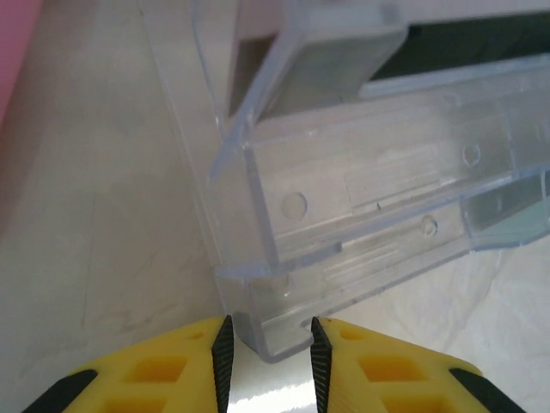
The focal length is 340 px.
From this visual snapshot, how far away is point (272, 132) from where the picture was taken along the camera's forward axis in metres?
0.102

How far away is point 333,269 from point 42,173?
87mm

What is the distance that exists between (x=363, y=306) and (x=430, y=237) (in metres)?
0.037

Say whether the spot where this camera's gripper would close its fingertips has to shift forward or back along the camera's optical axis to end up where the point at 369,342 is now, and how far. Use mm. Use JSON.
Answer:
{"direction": "back", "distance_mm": 20}

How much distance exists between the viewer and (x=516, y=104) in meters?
0.142

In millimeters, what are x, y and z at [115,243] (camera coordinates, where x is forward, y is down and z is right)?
(88, 9, -40)

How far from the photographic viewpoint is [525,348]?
14.5cm

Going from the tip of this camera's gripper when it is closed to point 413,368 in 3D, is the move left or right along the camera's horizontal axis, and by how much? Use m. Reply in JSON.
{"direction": "right", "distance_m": 0.027}

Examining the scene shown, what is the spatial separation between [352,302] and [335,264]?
15mm

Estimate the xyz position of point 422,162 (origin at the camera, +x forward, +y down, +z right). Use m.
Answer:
(0.123, -0.017, 0.056)

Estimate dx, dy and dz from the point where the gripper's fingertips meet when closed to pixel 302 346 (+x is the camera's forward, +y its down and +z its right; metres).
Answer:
(0.014, 0.009, 0.010)

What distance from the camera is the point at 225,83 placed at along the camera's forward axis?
3.85 inches

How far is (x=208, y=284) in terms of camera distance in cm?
9.6

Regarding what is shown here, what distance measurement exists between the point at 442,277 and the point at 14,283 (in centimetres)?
13.6

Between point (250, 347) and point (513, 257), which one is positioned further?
point (513, 257)

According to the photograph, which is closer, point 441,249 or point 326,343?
point 326,343

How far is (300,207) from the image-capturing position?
0.348 ft

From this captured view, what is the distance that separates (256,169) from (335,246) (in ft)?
0.118

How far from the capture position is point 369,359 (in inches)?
2.69

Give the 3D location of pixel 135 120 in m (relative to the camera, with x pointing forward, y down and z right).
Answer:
(0.090, -0.023, -0.036)

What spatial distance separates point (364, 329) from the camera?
0.079 m

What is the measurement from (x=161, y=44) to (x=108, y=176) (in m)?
0.039

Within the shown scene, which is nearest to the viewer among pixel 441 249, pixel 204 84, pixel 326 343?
pixel 326 343

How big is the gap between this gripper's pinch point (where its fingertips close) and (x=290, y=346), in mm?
16

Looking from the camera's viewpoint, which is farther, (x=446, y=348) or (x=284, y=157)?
(x=446, y=348)

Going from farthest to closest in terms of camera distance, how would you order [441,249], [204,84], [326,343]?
[441,249]
[204,84]
[326,343]

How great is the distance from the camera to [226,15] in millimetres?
98
